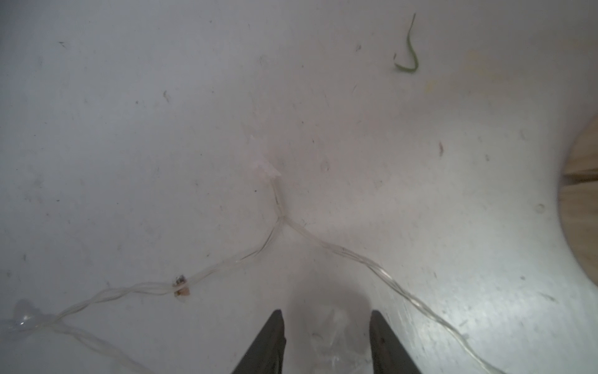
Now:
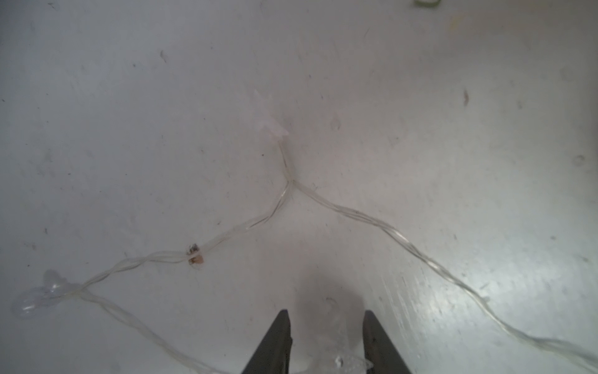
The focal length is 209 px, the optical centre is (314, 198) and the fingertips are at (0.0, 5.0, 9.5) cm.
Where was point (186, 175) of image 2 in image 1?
[179, 206]
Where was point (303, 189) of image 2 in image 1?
[293, 225]
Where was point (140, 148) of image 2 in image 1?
[134, 179]
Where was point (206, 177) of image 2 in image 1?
[198, 209]
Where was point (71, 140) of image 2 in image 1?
[64, 168]
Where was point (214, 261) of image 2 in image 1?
[200, 293]
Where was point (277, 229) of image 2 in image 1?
[266, 263]
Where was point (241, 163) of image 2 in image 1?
[234, 198]
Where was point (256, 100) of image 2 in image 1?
[251, 141]
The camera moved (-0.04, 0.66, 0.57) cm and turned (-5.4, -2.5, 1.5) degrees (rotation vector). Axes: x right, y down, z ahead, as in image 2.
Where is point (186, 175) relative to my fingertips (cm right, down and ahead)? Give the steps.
Same point in image 1: (179, 206)
Lens distortion: small, but non-square pixels can throw off triangulation
Depth: about 11.1 cm
Right of the camera = (x - centre x) * depth / focal length = (186 - 314) * 11.1 / 209 = -6.8 cm
Down from the camera = (y - centre y) * depth / focal length = (175 - 198) * 11.1 / 209 = -1.2 cm
Offset = (right, down, depth) - fingertips = (-6.8, -1.2, 11.1) - (0.0, 5.0, 9.5) = (-6.8, -6.2, 1.6) cm
Between the fingers? no
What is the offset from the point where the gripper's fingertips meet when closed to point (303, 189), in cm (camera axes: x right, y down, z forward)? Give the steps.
Same point in image 1: (293, 225)
Lens distortion: small, but non-square pixels can throw off triangulation
Depth: about 9.9 cm
Right of the camera = (x - centre x) * depth / focal length = (303 - 314) * 9.9 / 209 = -0.5 cm
Down from the camera = (y - centre y) * depth / focal length = (189 - 198) * 9.9 / 209 = -0.4 cm
Offset = (right, down, depth) - fingertips = (-0.5, -0.4, 9.9) - (0.0, 5.0, 9.5) = (-0.5, -5.4, 0.4) cm
Between the fingers? no
